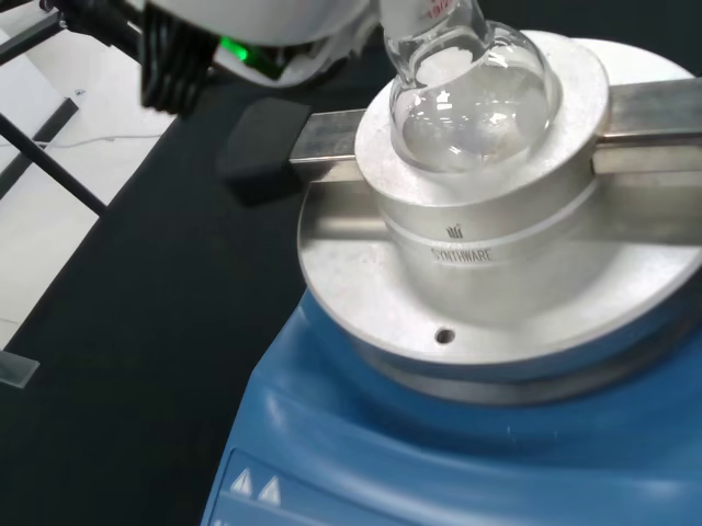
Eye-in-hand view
(1) Depth of the flask near (x=472, y=104) from the viewer (cm)? Tell me briefly.
Solution: Roughly 19.4 cm.
(2) Identify the one closer to the camera: the point at (x=166, y=452) or the point at (x=200, y=288). Answer in a sentence.
Solution: The point at (x=166, y=452) is closer.
(3) How far does the point at (x=428, y=436) lie from the point of view of this shot (cm)? Tell me briefly.
Solution: About 22.6 cm.
